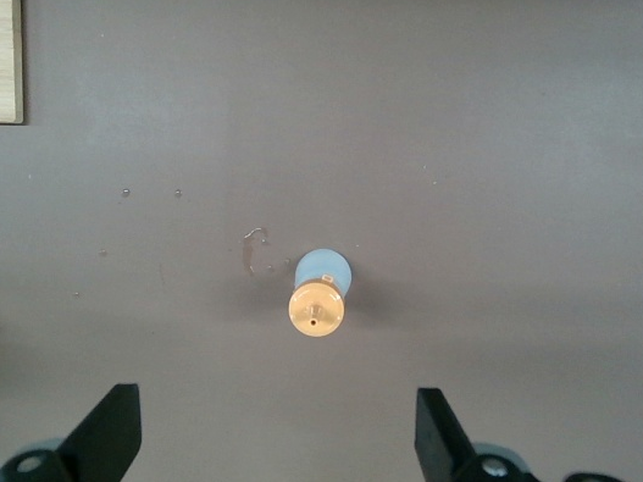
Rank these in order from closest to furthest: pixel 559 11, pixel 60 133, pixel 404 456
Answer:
pixel 559 11 → pixel 60 133 → pixel 404 456

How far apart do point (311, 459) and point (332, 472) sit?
3.4cm

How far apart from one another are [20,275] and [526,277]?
0.665 meters

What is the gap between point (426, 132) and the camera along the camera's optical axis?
57.9cm

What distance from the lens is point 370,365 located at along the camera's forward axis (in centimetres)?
62.3

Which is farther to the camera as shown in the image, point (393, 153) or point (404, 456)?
point (404, 456)

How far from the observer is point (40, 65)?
1.927 ft

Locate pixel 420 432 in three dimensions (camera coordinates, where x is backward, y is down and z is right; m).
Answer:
(-0.143, 0.057, 0.030)

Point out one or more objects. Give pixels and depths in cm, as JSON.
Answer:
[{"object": "sauce bottle", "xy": [319, 295], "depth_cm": 45.0}]

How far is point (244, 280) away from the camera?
2.016 ft

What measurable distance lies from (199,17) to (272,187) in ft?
0.750

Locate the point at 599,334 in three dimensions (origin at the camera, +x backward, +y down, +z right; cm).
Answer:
(-60.4, 11.9, 35.3)

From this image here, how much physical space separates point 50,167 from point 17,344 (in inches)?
9.81

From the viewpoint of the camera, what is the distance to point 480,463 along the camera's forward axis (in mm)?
110

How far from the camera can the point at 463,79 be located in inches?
22.38

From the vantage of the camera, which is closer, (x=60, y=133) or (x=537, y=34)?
(x=537, y=34)

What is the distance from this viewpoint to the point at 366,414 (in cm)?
63.2

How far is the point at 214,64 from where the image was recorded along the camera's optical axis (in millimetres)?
578
